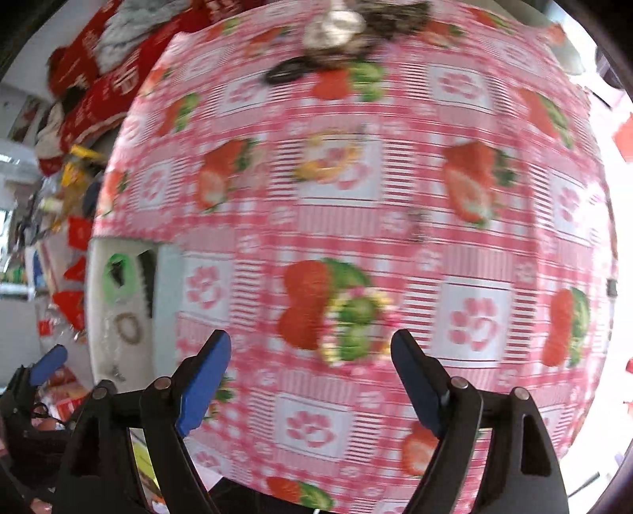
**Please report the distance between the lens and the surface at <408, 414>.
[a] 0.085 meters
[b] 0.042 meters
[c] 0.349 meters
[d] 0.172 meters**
d

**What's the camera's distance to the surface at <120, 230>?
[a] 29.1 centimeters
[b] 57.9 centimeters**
a

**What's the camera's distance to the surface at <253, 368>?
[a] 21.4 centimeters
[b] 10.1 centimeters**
a

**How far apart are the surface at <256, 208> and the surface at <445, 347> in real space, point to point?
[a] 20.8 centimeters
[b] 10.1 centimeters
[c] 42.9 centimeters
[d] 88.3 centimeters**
a

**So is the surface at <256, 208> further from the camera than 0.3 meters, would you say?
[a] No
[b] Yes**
a

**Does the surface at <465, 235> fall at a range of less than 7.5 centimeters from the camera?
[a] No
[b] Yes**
a

